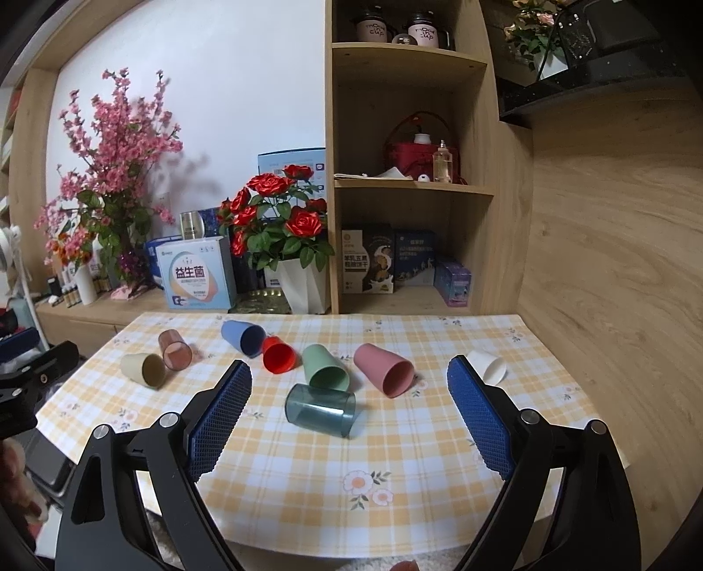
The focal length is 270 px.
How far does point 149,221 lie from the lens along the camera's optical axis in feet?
3.248

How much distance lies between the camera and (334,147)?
579 millimetres

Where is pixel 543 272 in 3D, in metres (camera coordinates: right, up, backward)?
(0.503, 0.051, -0.562)

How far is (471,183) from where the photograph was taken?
71.6cm

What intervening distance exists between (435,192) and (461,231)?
0.190 metres

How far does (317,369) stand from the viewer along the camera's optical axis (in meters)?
0.418

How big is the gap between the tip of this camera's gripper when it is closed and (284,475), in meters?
0.283

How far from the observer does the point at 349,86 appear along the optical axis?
73.2 cm

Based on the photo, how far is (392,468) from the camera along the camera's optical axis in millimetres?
309

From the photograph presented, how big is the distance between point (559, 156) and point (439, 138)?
1.490ft

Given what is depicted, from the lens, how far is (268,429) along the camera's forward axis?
37.5 centimetres

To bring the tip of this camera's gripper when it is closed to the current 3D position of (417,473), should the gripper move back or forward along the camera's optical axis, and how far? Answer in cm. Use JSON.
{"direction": "forward", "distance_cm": 16.8}

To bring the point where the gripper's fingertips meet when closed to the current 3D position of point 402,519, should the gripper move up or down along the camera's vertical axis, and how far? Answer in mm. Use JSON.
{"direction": "down", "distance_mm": 234}

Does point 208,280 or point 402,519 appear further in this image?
point 208,280

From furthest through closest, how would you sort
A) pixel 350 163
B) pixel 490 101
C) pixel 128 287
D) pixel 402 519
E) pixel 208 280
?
pixel 128 287
pixel 350 163
pixel 208 280
pixel 490 101
pixel 402 519

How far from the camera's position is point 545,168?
19.53 inches

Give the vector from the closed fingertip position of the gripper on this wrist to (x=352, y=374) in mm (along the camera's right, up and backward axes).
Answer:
(9, -122, -382)

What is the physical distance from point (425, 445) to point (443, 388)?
13.8 cm

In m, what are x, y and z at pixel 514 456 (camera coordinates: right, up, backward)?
(0.048, -0.047, -0.056)

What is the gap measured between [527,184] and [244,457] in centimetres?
85.7

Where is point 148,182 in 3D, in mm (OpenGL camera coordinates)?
(-939, 520, -950)

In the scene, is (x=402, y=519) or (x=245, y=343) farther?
(x=245, y=343)

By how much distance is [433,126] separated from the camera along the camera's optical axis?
77.3 cm

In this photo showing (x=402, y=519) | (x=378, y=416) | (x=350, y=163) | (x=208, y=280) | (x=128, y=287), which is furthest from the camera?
(x=128, y=287)

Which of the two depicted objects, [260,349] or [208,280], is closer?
[260,349]

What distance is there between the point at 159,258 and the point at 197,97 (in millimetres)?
718

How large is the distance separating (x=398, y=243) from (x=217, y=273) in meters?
0.618
